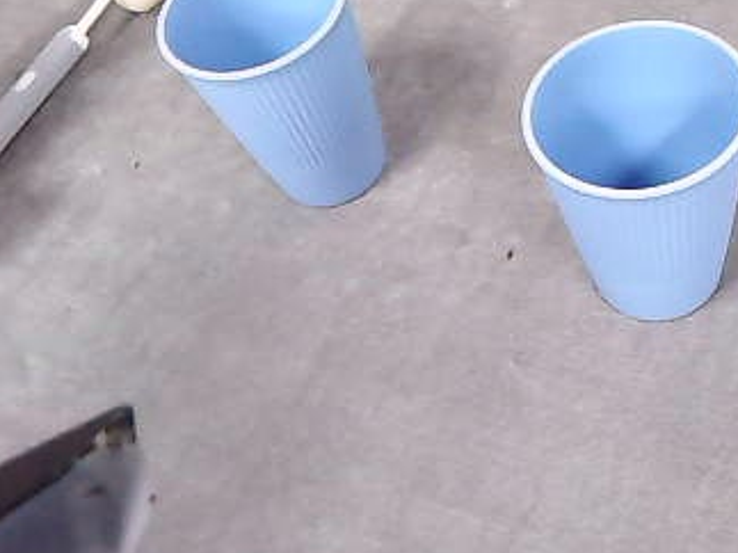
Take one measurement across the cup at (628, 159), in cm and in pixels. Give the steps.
Physical size: about 11.3 cm
Edges: (603, 292), (656, 21)
Size in the image = sqrt((656 - 603)^2 + (292 - 21)^2) = 276 px
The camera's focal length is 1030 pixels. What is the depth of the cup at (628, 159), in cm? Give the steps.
Depth = focal length * physical size / size in the image = 1030 * 11.3 / 276 = 42.2 cm
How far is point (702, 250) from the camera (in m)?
0.390
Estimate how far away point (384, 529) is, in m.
0.406
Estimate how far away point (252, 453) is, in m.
0.436
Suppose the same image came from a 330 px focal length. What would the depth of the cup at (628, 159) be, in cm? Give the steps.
Depth = focal length * physical size / size in the image = 330 * 11.3 / 276 = 13.5 cm
